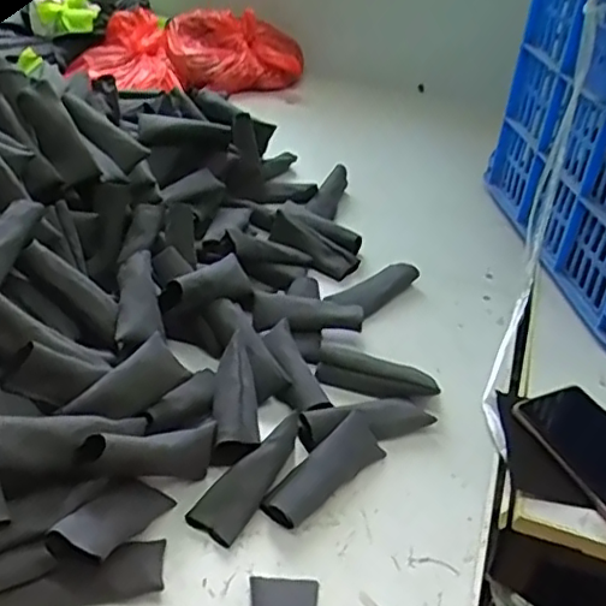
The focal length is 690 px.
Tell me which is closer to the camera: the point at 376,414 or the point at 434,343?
the point at 376,414

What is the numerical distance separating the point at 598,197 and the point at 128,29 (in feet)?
2.535

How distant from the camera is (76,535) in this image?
0.404 metres

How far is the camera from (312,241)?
30.22 inches

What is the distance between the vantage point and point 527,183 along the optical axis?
2.667ft

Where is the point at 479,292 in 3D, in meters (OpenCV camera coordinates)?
(0.187, -0.011, 0.733)

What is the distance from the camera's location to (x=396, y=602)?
456 mm

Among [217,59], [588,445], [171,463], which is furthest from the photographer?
[217,59]

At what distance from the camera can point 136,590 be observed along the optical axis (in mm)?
431

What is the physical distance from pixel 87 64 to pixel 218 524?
2.681 ft

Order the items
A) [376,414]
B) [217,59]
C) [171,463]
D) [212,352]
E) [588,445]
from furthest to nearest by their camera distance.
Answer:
[217,59] > [588,445] > [212,352] > [376,414] > [171,463]

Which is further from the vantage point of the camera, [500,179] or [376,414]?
[500,179]

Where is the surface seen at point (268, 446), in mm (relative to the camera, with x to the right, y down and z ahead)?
(-25, 107, 515)

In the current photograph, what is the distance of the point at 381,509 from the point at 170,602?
16.4cm

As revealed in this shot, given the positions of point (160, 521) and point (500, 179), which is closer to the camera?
point (160, 521)

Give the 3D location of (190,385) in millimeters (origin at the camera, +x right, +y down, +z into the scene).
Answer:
(-90, 66, 551)

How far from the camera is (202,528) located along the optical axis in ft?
1.581

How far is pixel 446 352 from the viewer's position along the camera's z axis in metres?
0.657

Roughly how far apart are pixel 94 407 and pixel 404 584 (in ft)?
0.807

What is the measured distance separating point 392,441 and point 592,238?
308mm

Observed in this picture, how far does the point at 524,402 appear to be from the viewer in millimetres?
594

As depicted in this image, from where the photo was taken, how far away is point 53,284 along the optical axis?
566mm

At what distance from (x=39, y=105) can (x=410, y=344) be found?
1.400 ft
